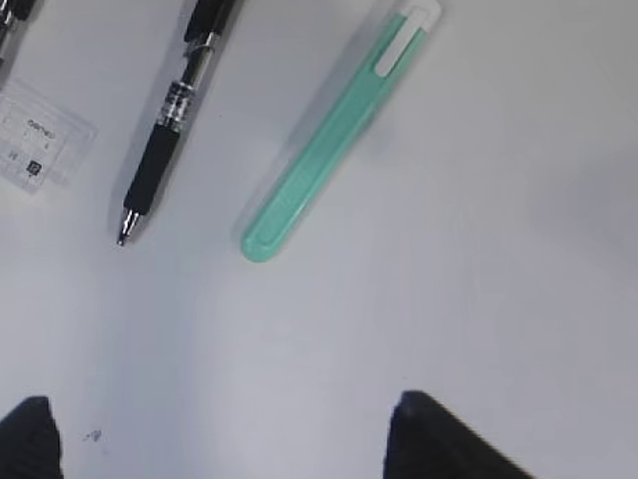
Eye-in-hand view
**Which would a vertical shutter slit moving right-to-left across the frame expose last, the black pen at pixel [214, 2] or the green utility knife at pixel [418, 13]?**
The black pen.

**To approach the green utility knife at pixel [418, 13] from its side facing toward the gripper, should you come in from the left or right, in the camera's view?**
Left.

